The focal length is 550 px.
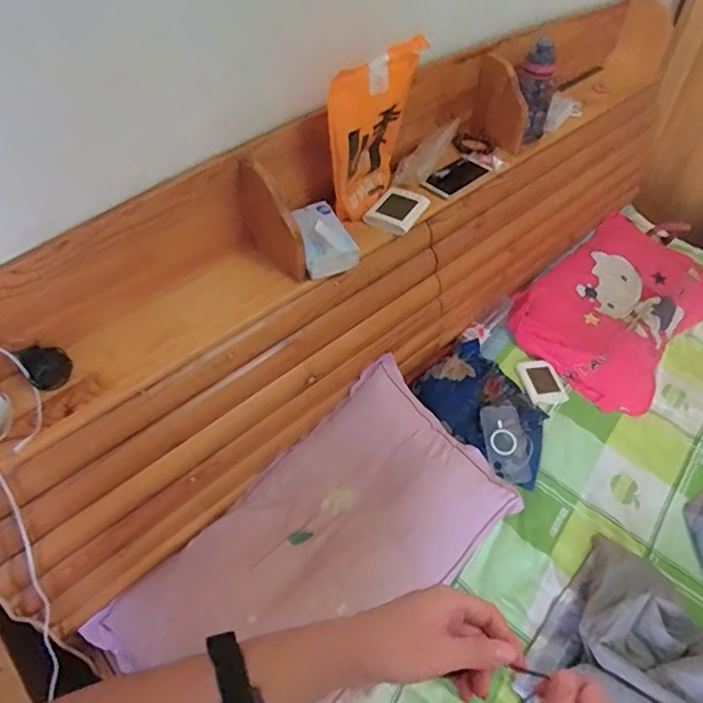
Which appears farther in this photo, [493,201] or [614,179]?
[614,179]

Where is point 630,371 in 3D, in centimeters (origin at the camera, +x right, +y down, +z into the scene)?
(67.8, 4.9, 132.6)

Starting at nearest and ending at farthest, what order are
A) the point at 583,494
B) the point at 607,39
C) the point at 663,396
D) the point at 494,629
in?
the point at 494,629, the point at 583,494, the point at 663,396, the point at 607,39

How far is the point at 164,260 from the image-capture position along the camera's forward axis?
85.9 centimetres

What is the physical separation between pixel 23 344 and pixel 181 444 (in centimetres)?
27.5

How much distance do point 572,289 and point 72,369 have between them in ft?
3.911

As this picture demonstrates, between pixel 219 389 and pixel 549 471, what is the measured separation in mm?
714

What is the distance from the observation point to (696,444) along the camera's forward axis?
1.211m

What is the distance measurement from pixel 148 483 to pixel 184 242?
0.389 m

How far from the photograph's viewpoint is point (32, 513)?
0.762 m

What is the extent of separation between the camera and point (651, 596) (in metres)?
0.909

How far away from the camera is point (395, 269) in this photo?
3.569 feet

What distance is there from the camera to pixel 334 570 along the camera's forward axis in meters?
0.997

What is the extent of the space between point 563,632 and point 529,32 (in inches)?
48.87

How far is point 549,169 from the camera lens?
1.330 metres

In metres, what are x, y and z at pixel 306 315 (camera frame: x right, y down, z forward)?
(-0.081, -0.064, 0.981)

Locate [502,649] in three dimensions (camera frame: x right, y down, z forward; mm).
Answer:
(113, 223, 409)

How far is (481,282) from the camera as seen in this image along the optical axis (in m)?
1.322

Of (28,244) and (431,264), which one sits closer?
(28,244)

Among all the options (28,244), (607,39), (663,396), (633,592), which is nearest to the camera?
(28,244)

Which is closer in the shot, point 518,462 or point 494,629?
point 494,629

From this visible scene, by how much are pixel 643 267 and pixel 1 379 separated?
1545mm

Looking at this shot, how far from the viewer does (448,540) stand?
3.327ft
